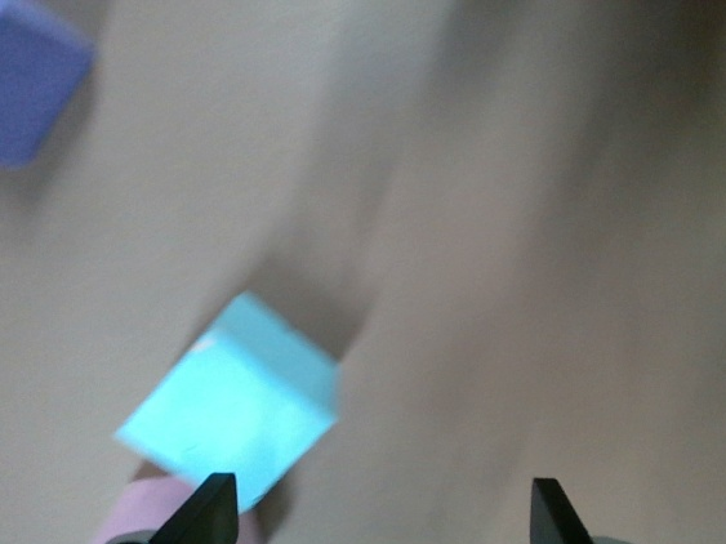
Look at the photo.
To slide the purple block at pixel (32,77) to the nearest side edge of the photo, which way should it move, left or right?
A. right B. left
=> B
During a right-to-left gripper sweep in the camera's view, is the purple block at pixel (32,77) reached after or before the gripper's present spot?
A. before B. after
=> B
